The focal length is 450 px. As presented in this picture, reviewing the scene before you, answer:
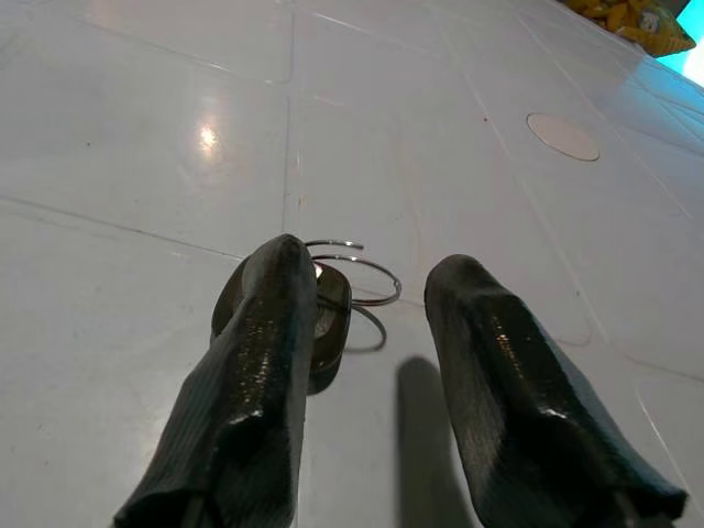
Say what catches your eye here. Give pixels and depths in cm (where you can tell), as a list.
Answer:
- dark-headed key (327, 322): 12.2 cm
- thin wire ring (370, 278)

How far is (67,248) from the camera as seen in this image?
119mm

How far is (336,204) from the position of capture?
0.164 m

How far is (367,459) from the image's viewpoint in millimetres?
103

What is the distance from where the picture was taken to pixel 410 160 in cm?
20.1

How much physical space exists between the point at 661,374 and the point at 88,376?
0.177 meters

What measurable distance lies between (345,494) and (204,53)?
0.658 feet

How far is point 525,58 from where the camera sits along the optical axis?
0.360 m

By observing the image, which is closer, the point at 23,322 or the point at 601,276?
the point at 23,322

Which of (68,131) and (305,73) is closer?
(68,131)

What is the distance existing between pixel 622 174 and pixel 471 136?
103 millimetres

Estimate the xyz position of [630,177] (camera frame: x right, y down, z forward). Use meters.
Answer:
(0.167, -0.047, 0.263)

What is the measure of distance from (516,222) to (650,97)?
0.315 meters

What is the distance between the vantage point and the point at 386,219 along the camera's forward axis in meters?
0.166

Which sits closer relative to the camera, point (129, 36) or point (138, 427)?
point (138, 427)

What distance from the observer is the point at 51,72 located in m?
0.167

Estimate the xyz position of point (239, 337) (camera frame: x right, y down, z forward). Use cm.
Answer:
(-1.8, 1.3, 7.0)

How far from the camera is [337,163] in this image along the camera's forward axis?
7.15 inches
